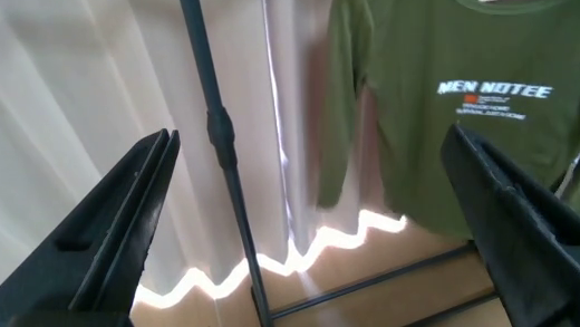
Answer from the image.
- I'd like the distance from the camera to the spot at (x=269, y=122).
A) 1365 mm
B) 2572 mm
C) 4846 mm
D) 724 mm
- D
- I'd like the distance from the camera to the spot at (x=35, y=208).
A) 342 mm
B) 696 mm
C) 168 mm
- B
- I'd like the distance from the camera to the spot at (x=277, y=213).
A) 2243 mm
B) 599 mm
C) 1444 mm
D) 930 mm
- D
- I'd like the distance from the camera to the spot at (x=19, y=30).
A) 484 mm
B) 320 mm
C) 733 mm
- A
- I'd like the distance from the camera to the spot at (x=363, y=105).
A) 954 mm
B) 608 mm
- B
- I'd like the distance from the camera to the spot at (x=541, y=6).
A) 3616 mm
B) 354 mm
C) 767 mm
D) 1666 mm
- B
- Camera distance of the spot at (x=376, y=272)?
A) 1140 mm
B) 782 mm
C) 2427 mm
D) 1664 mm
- A
